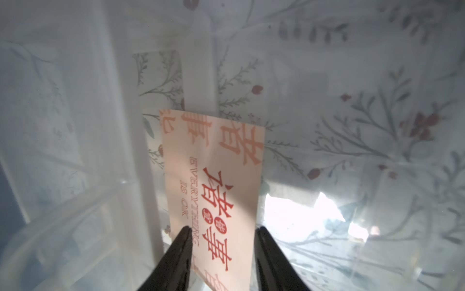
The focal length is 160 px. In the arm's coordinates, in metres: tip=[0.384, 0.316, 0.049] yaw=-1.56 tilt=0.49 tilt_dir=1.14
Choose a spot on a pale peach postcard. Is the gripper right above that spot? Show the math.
Pale peach postcard: at (197, 201)
Spot straight below the gripper: (231, 226)
Error right in the image ~ -0.029 m
Error up in the image ~ 0.005 m
Image right, in the arm's axes = (cos(yaw), sin(yaw)) = (cos(-1.56), sin(-1.56)) = (0.011, -1.000)
Image up, in the arm's axes = (-sin(yaw), cos(yaw)) = (1.000, 0.011)
Move = error right * image right + error up * image up = -0.029 * (0.011, -1.000) + 0.005 * (1.000, 0.011) = (0.005, 0.029) m
Target = tip + move = (0.384, 0.316) + (0.005, 0.029) = (0.389, 0.345) m
Distance to move = sqrt(0.005**2 + 0.029**2) = 0.029 m
Lined up (within 0.02 m)? 0.029 >= 0.02, so no
